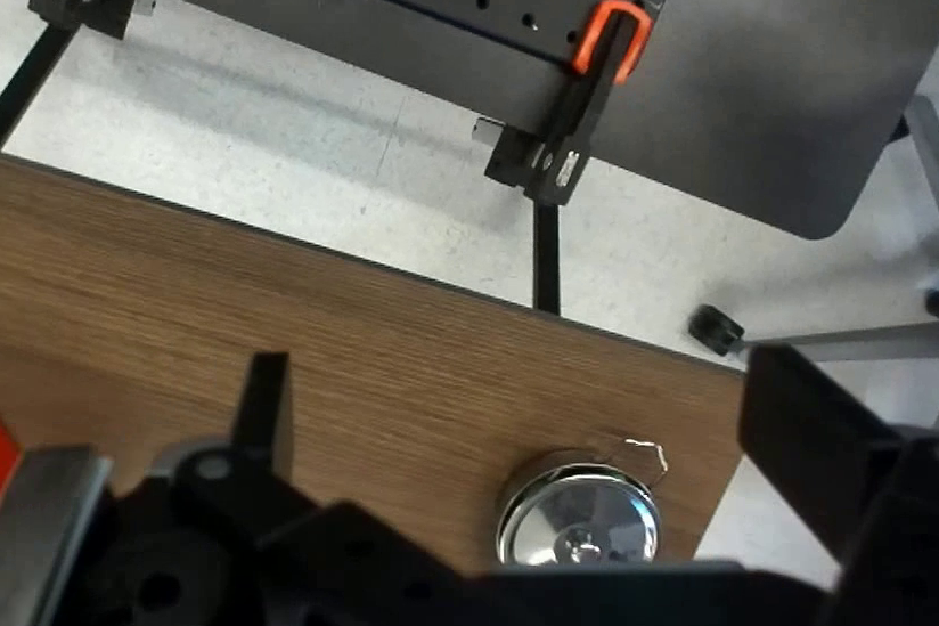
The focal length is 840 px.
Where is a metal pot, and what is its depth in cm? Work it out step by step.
Pixel: (576, 507)
Edges: (500, 504), (655, 500)
Size in the image = √((655 - 500)² + (504 - 500)²) = 155 px
True size ≈ 9.5 cm
Depth = focal length · true size / size in the image = 840 · 9.5 / 155 = 51.5 cm
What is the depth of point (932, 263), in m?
1.34
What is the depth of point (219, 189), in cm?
122.4
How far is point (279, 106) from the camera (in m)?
1.19
